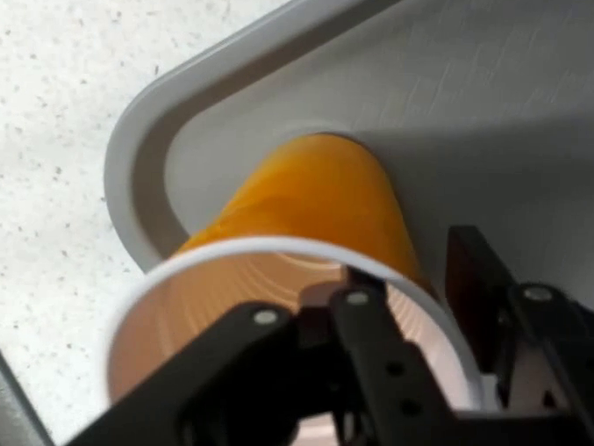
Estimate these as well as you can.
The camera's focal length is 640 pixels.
Along the camera's viewing axis, the surface at x=201, y=22 is 234 millimetres out.
Seen from the camera, of the surface at x=549, y=87 and the surface at x=7, y=406 the further one is the surface at x=7, y=406.
From the viewpoint of this photo, the surface at x=523, y=112 is 236 millimetres away.
Taking depth into account, the surface at x=523, y=112 and the surface at x=178, y=147 are 133 millimetres apart.
Of the surface at x=401, y=103 and the surface at x=236, y=322, the one nearer the lens is the surface at x=236, y=322.
The distance from the camera to the surface at x=178, y=147 is 254 millimetres.
